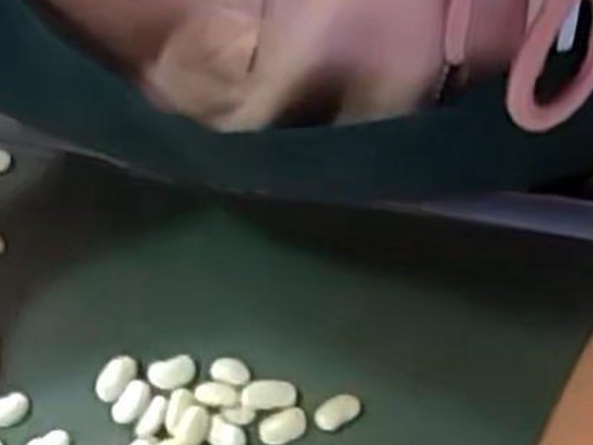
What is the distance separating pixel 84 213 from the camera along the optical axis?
51.9 centimetres

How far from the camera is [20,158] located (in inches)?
20.35

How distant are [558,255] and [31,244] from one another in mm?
273

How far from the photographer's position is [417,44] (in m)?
0.25

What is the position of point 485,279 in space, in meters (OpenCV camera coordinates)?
(0.101, 0.030, 0.534)

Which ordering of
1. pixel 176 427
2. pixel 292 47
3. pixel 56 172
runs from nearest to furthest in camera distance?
1. pixel 292 47
2. pixel 176 427
3. pixel 56 172

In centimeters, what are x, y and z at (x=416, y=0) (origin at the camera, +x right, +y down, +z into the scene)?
(3.0, -5.5, 24.1)

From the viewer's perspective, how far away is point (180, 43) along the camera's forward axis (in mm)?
293

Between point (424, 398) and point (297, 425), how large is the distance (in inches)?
2.68

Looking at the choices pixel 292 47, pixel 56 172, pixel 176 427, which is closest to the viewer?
pixel 292 47

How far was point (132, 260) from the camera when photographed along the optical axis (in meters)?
0.52

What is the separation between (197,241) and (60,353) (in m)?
0.09

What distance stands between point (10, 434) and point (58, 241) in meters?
0.10

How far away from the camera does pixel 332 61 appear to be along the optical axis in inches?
10.54

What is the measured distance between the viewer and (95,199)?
20.53 inches

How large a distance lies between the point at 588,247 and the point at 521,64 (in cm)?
30.6

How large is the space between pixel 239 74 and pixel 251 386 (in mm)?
213

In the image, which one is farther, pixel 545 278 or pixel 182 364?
pixel 545 278

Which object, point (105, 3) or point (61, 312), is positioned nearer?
point (105, 3)

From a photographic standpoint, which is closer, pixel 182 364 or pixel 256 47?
pixel 256 47

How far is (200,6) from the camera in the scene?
284 mm

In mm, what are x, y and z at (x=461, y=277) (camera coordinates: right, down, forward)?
(89, 29, 537)

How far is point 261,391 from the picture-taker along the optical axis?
468mm
